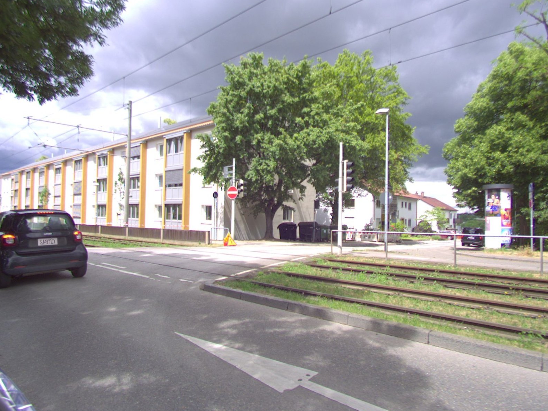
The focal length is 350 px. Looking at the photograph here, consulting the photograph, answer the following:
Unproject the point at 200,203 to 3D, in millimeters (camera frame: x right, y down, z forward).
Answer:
(-5577, -115, 26066)

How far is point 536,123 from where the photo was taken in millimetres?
22269

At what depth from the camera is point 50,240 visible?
686cm

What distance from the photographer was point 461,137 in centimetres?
2572

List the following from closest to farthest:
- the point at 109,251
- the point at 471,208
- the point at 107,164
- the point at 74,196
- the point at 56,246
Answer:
the point at 56,246
the point at 109,251
the point at 471,208
the point at 107,164
the point at 74,196

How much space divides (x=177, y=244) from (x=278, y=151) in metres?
7.35

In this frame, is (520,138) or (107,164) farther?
(107,164)

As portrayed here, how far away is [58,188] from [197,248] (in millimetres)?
39208

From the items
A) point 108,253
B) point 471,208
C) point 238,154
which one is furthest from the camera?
point 471,208

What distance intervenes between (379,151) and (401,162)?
2346mm

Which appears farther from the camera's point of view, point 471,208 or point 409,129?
point 409,129

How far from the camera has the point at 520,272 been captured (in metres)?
9.06

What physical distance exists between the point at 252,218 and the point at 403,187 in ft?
52.6

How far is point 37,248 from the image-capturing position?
6727mm

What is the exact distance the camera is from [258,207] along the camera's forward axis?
23.5 meters

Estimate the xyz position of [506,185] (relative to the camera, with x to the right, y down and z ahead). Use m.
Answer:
(14.00, -1.16, 20.94)

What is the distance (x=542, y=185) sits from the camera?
21.8 metres

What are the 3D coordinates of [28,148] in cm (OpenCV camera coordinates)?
(-1549, -350, 2171)

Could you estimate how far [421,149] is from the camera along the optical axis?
35.1 m

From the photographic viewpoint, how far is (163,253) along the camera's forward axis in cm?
1273

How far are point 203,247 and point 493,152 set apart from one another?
19433 mm

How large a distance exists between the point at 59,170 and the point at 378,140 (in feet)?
131

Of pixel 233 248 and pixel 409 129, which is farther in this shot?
pixel 409 129
